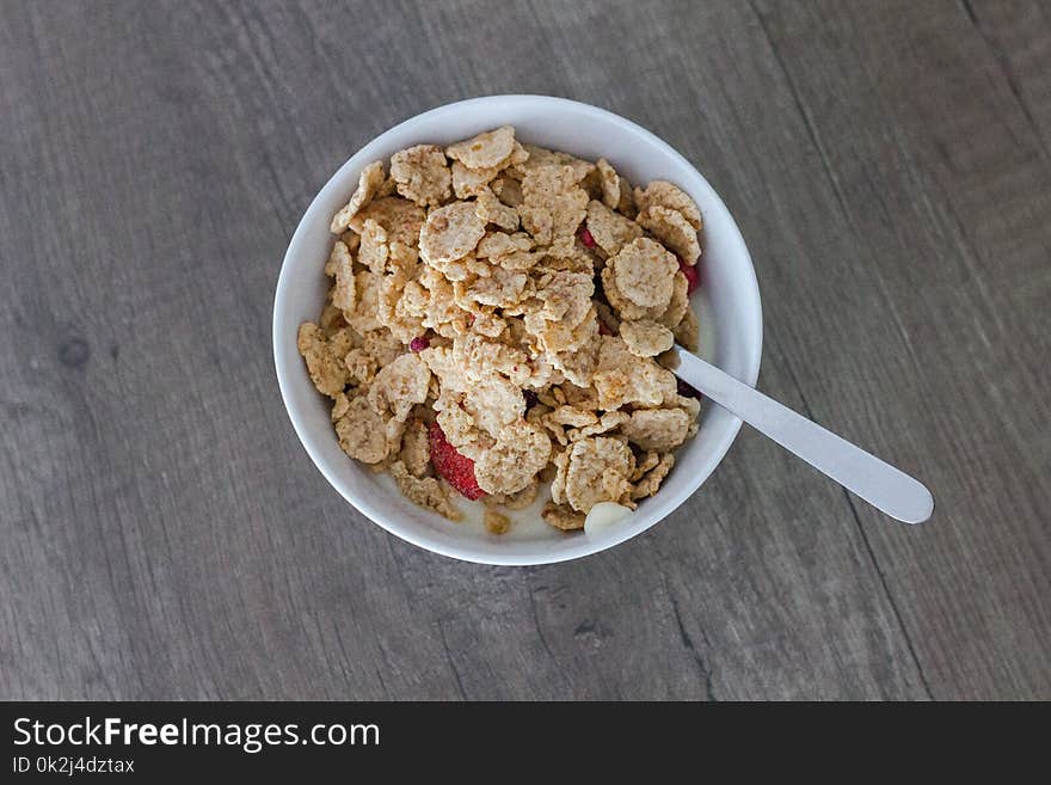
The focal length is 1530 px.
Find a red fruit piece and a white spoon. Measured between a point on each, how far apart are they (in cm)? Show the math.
Red fruit piece: at (453, 464), depth ≈ 49.3 cm
White spoon: at (813, 442), depth ≈ 47.3 cm
Offset in the image plane ≈ 11.3 cm
Depth offset = 49.3 - 47.3 = 2.0 cm
Straight-line distance = √(offset in the image plane² + depth offset²) = √(11.3² + 2.0²) = 11.5 cm
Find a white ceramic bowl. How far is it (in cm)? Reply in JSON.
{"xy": [585, 142], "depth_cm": 50.1}
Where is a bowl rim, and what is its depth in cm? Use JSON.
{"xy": [422, 534], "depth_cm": 48.2}
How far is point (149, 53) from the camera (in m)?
0.563
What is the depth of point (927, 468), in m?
0.552
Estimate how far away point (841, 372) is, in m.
0.552
